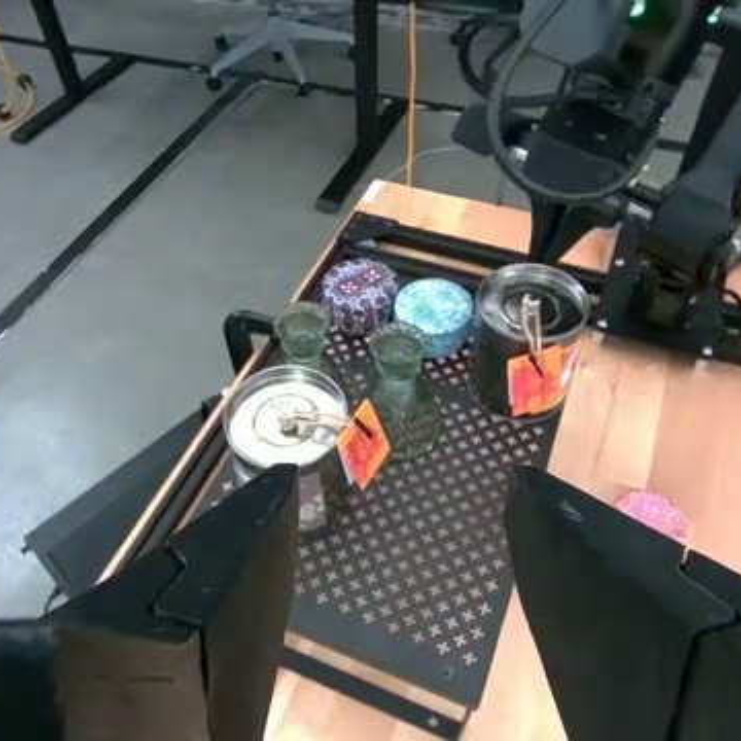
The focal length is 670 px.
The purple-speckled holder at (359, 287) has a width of 5.6cm.
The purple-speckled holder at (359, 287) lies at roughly 54.4cm from the camera.
